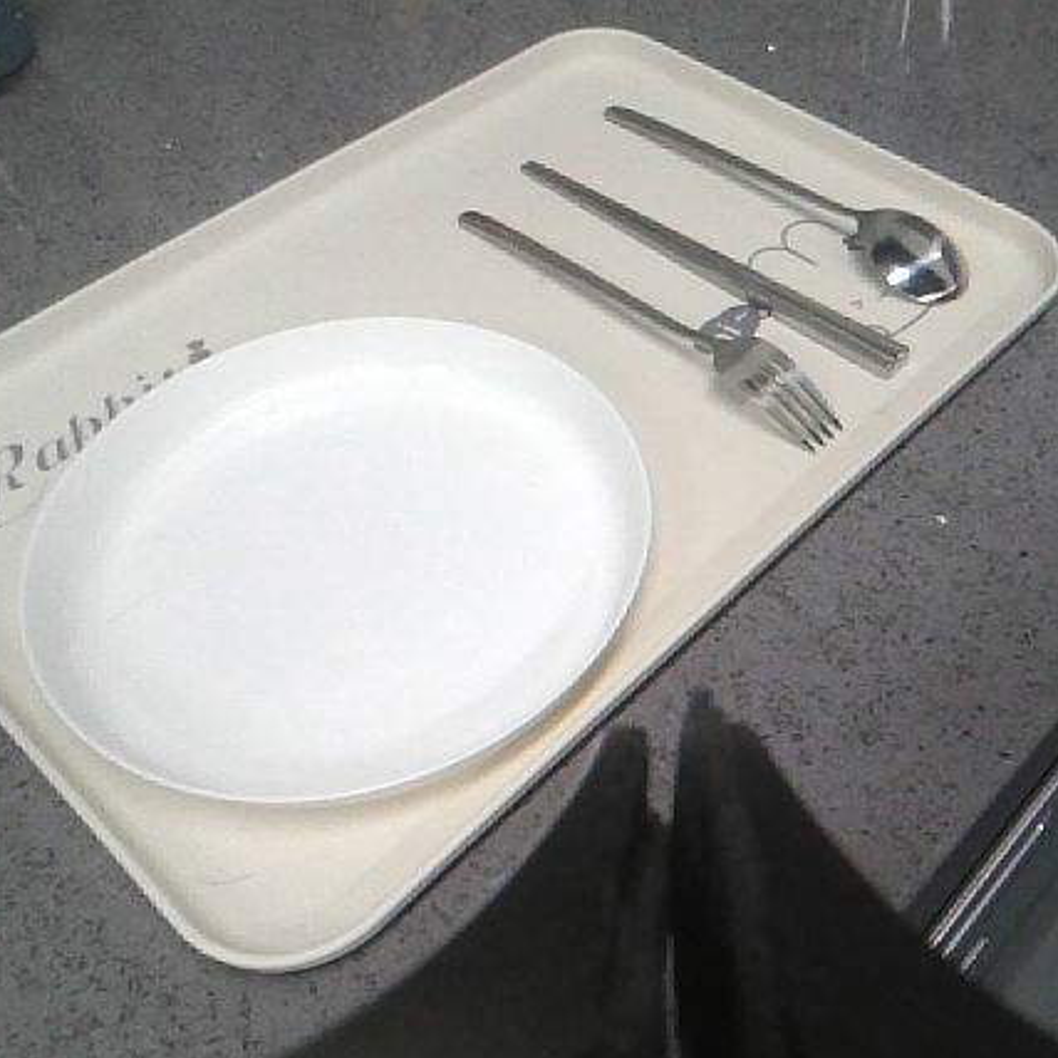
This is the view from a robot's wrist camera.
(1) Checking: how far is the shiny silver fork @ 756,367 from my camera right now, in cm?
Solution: It's about 41.0 cm away.
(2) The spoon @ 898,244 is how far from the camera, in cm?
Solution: It's about 45.7 cm away.
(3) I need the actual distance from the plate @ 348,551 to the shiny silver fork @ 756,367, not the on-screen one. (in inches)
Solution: I'd say 5.8 in.
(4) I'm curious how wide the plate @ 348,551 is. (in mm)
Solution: 181 mm
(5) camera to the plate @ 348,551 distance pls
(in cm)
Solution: Approximately 37.9 cm.
